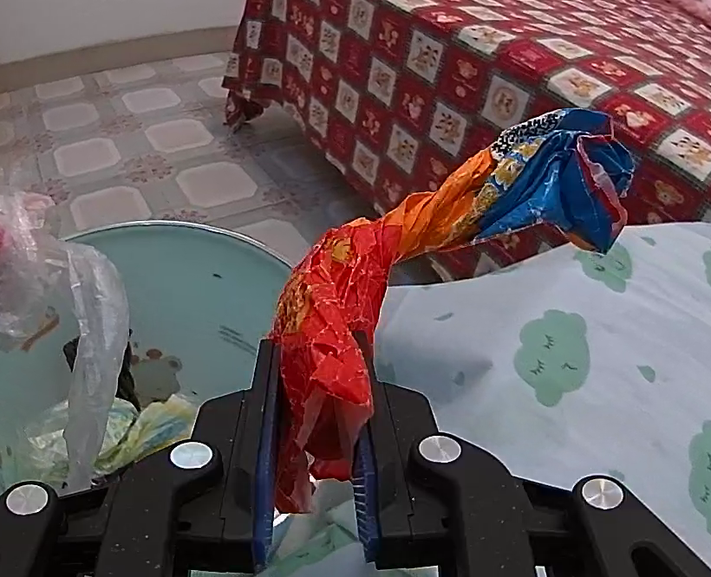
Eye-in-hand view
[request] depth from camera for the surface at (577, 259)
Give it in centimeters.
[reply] 35.1
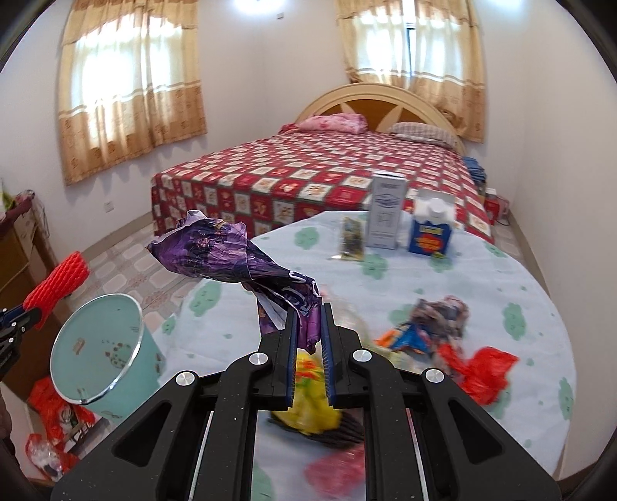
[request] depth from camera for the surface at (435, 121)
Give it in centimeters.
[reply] 184.4
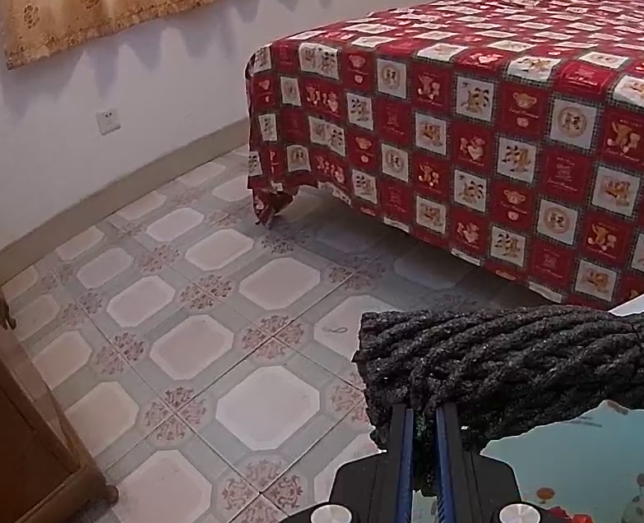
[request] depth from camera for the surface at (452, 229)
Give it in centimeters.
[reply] 107.5
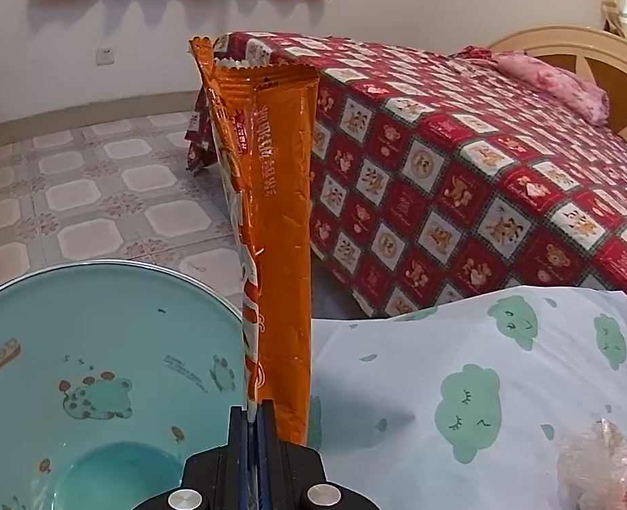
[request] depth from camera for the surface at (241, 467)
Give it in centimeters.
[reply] 8.3
